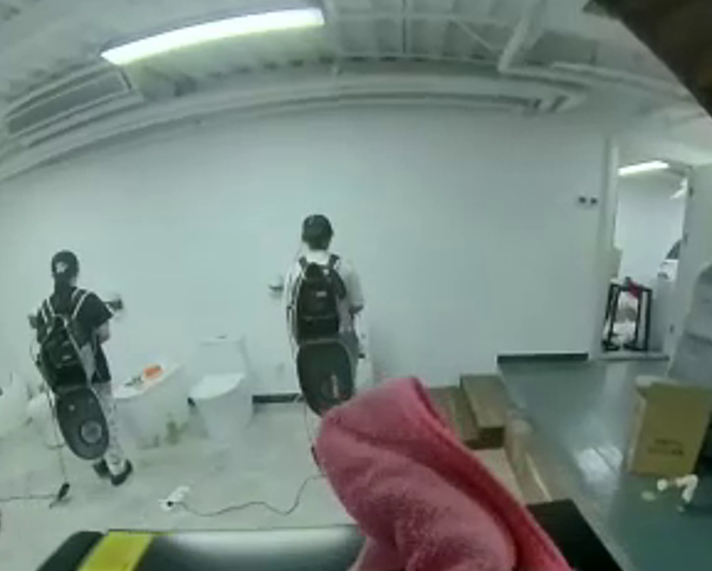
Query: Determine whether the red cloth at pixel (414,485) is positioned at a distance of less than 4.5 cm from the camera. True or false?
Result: false
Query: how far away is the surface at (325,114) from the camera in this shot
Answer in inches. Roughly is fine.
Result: 127 in
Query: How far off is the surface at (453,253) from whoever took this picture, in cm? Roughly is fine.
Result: 317 cm
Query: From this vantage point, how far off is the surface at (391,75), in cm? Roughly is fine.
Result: 273 cm
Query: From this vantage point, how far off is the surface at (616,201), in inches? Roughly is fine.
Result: 119 in
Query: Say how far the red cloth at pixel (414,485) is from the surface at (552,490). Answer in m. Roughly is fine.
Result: 1.88 m
